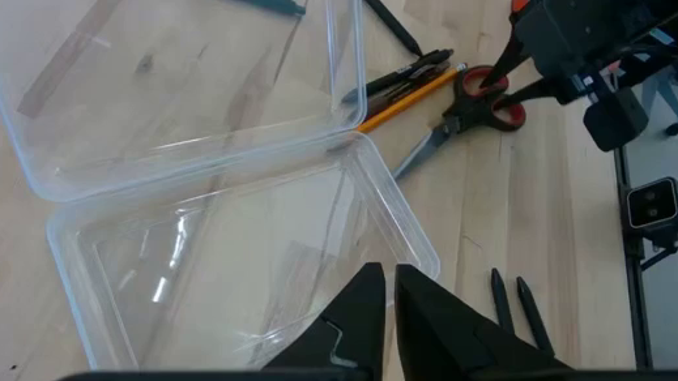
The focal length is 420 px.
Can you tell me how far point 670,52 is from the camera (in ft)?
0.916

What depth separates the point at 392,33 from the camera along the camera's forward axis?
0.400 metres

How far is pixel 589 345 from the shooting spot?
13.31 inches

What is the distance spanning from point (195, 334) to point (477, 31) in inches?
15.77

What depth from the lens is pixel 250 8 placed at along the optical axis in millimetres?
348

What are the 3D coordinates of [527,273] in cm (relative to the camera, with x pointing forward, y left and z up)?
(34.4, -15.7, -6.9)

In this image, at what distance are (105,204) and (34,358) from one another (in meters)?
0.086

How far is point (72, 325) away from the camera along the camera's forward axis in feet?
0.717

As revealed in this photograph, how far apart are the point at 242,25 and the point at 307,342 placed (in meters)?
0.322

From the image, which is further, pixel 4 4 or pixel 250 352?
pixel 4 4

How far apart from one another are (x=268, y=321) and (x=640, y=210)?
37.1 cm

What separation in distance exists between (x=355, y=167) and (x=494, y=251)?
134mm

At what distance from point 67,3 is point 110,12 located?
25mm

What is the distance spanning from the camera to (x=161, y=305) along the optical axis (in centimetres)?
23.7

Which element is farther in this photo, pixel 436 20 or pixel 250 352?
pixel 436 20

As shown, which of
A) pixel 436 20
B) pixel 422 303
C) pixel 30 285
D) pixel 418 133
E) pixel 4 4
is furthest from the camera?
pixel 436 20

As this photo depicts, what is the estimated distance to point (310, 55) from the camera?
13.85 inches

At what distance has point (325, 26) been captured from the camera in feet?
1.217

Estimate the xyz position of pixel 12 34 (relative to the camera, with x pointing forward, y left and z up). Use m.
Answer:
(0.269, 0.202, 0.096)

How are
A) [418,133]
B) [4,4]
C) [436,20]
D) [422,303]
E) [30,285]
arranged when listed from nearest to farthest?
[422,303], [30,285], [4,4], [418,133], [436,20]

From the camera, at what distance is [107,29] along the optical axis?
29.5 cm

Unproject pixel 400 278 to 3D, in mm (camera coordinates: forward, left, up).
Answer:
(94, -14, -20)

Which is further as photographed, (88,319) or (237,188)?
(237,188)
